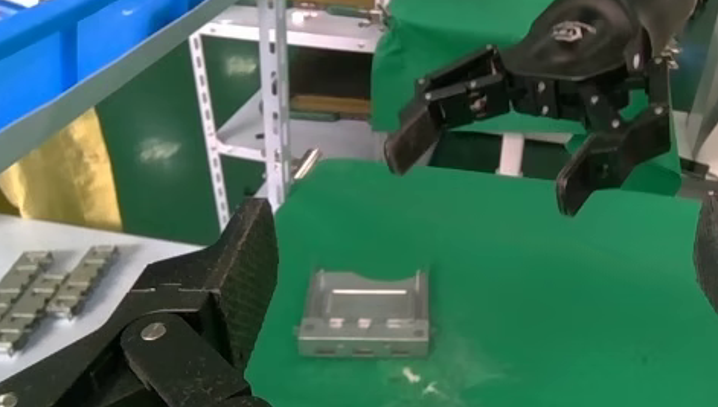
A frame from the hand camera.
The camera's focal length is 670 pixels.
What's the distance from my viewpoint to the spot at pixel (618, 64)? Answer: 12 inches
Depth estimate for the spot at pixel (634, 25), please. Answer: 12 inches
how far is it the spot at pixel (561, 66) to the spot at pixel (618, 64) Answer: 1 inch
